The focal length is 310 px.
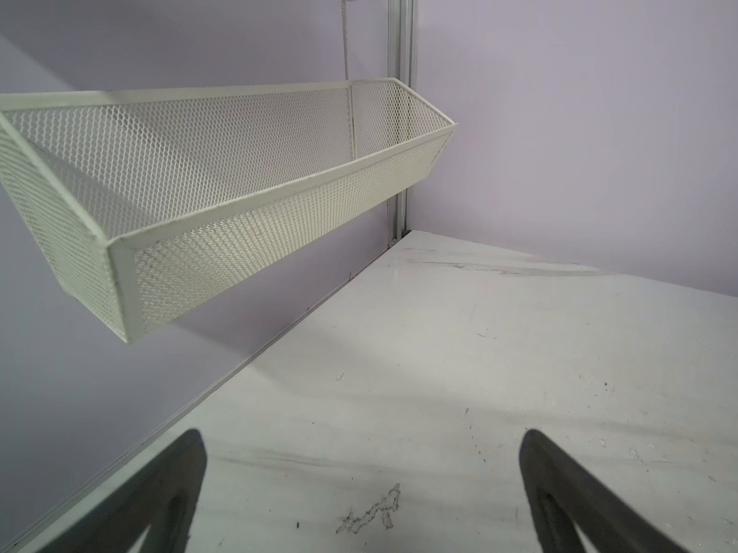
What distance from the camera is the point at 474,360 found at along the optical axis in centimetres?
30.9

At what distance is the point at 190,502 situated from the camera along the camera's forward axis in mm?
86

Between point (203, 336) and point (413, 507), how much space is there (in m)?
0.241

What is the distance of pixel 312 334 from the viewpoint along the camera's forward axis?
0.353 metres

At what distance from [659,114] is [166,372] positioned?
0.592 meters

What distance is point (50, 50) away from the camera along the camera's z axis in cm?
18.1

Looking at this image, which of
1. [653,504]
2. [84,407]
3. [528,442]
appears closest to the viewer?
[528,442]

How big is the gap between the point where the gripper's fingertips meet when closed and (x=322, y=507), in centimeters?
15.0

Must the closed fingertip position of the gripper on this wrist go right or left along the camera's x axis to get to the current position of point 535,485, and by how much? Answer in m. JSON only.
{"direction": "right", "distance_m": 0.049}

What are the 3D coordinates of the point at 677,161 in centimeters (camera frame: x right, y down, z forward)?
(36.6, -12.7, 37.1)

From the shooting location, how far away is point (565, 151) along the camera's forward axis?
426mm

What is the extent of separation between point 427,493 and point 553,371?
16.4cm

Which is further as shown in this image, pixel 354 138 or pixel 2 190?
pixel 354 138

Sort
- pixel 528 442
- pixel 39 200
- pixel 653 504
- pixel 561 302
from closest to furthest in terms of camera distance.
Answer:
pixel 528 442 → pixel 39 200 → pixel 653 504 → pixel 561 302

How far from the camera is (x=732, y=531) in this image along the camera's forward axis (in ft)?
0.617

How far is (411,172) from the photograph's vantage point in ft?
0.999

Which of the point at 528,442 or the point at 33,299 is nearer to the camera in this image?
the point at 528,442

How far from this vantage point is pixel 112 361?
0.825ft

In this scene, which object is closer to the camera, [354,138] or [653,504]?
[653,504]

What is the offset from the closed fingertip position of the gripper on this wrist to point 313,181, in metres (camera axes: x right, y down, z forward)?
(-0.028, -0.098, 0.073)

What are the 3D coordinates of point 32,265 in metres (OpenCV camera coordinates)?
(-0.218, -0.007, 0.198)

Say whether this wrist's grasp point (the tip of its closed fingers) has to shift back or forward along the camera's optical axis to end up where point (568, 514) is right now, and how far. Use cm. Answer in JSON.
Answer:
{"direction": "back", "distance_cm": 1.8}

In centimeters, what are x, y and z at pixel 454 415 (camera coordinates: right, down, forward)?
(7.1, 10.7, 26.0)

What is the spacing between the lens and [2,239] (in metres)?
0.185

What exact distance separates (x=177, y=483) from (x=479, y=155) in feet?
1.707

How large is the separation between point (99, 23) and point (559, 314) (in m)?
0.467

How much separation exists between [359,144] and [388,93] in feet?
0.225
